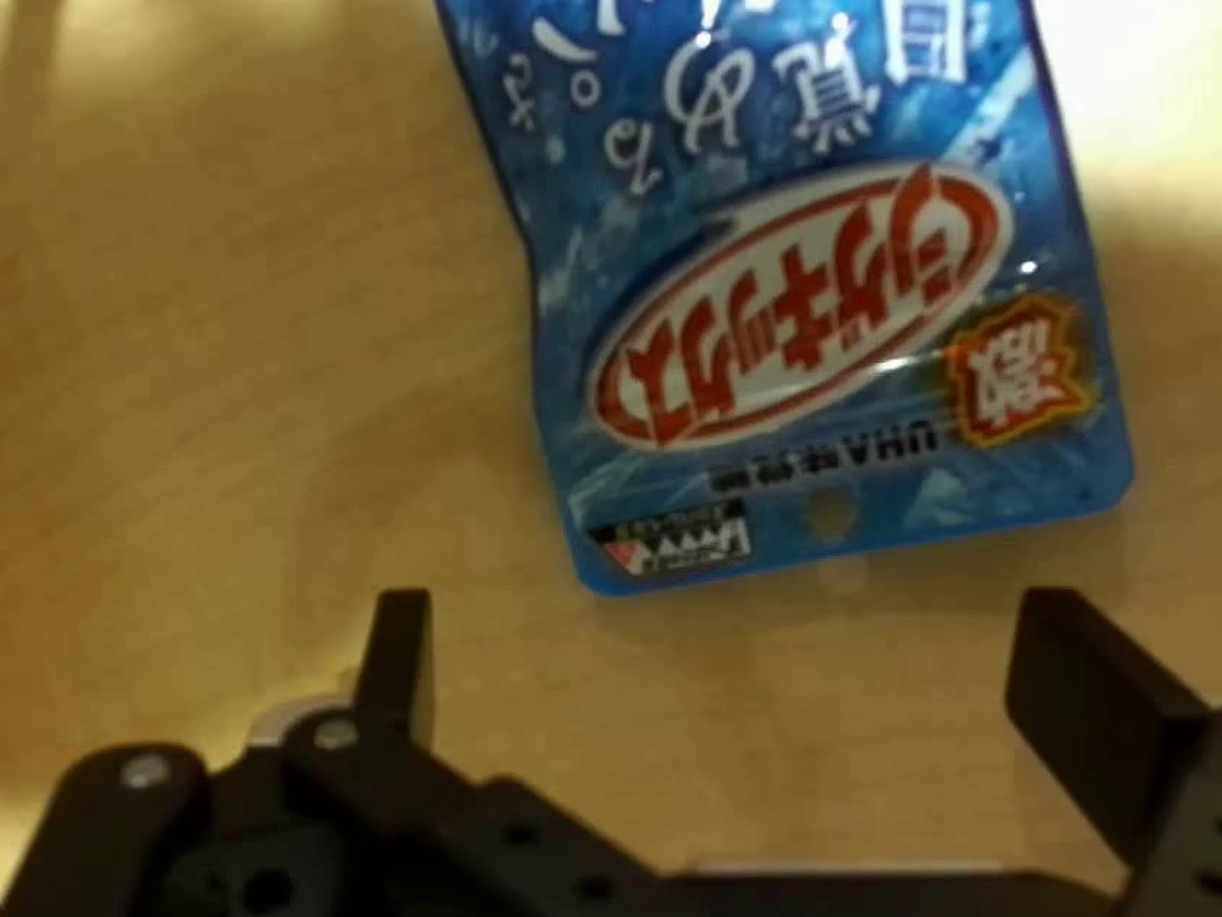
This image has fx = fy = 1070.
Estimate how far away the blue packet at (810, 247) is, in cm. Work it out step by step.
True span ≈ 7.9 cm
Edges: (534, 299), (1076, 198)
Span in pixels = √((1076 - 534)² + (299 - 198)²) = 551 px
Depth = focal length × true span / span in pixels = 1070 × 7.9 / 551 = 15.3 cm
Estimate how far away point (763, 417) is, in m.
0.166
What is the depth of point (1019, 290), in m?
0.153
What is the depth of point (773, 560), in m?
0.173
